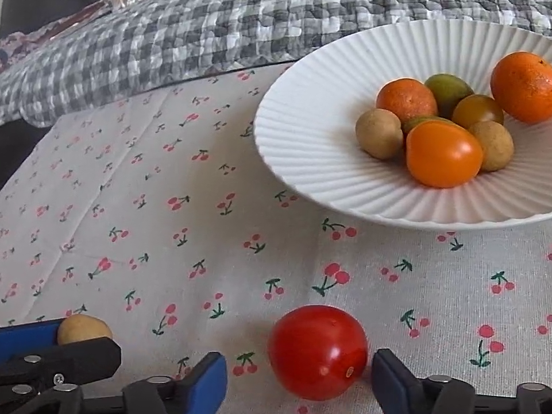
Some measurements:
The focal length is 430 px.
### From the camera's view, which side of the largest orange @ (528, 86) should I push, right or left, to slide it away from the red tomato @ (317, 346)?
left

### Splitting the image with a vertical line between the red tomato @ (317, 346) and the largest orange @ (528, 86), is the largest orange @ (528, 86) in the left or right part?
right

